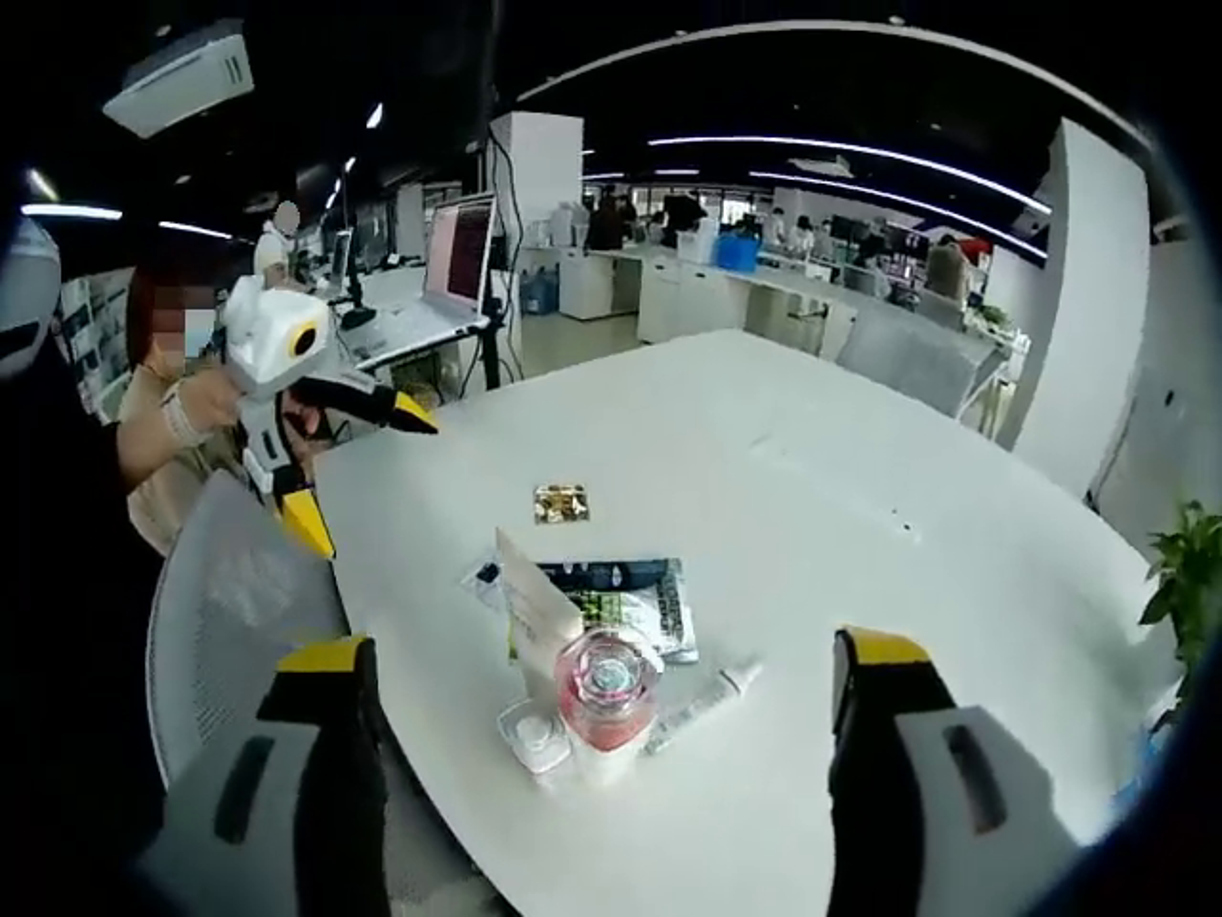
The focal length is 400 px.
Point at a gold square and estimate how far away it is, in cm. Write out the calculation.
Position in the image: (562, 503)
Endpoints: (533, 505), (586, 501)
Size in the image = sqrt((586 - 533)**2 + (505 - 501)**2) = 53 px
Actual size ~ 6.4 cm
Depth = focal length * actual size / size in the image = 400 * 6.4 / 53 = 48.3 cm
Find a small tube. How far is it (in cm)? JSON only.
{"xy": [701, 700], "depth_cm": 24.7}
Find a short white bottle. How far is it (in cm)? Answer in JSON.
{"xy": [524, 738], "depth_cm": 15.0}
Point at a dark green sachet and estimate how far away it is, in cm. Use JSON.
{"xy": [615, 593], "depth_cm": 36.3}
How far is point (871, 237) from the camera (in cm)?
344.7
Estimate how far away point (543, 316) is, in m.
3.871
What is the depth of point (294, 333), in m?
0.200
